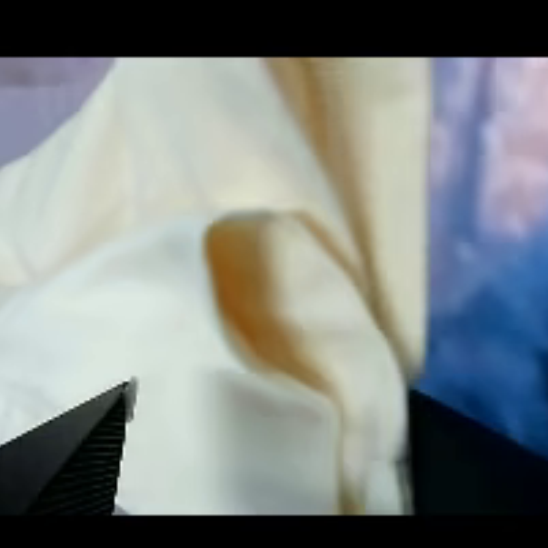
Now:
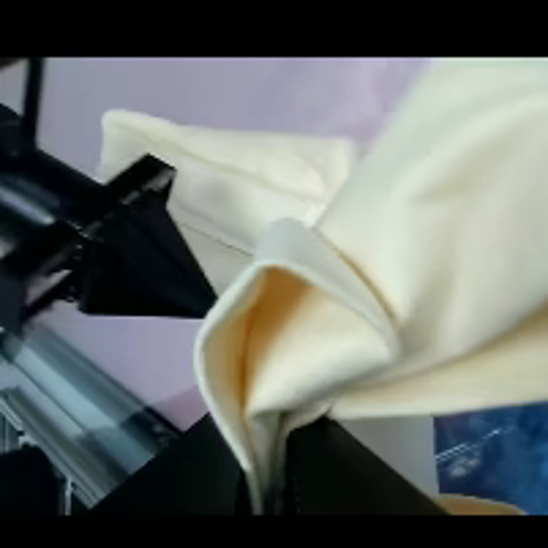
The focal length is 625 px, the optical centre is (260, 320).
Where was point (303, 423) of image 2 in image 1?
on the gripper
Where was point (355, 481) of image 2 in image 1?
on the gripper
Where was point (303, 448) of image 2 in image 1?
on the gripper
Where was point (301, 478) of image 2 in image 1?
on the gripper
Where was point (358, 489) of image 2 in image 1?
on the gripper
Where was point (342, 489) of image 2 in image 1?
on the gripper
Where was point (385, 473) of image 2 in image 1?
on the gripper
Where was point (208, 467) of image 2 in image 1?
on the gripper
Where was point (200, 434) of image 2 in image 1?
on the gripper
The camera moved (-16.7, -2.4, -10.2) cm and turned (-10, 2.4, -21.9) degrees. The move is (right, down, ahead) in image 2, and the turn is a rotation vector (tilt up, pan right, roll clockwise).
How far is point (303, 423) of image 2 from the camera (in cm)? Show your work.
Same point in image 1: it moves with the camera, so can't triangulate
Depth ≈ 13.8 cm
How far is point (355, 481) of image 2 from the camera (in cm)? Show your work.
Same point in image 1: it moves with the camera, so can't triangulate
Depth ≈ 11.1 cm
